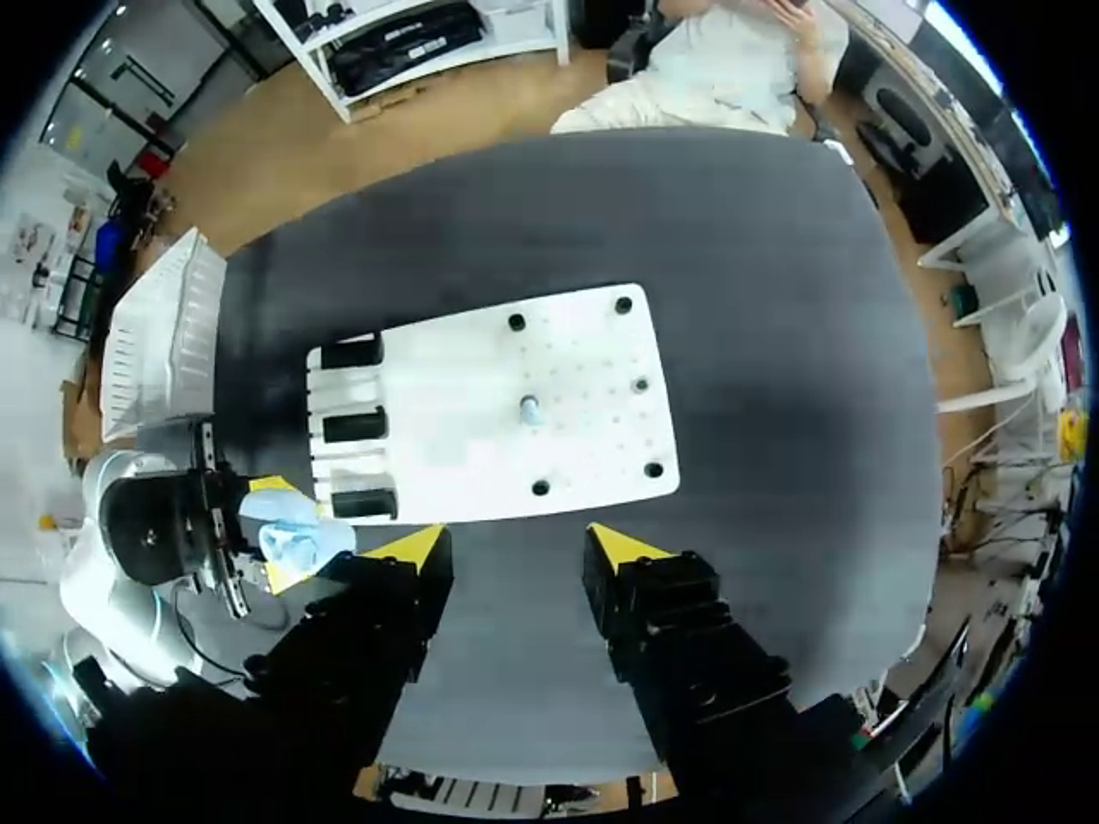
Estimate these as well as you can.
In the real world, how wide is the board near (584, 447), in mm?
159 mm.
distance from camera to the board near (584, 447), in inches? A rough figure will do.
10 in.
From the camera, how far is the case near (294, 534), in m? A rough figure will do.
0.14 m.
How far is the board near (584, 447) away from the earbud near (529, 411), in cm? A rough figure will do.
5 cm.
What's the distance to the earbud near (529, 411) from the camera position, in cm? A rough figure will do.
25 cm.
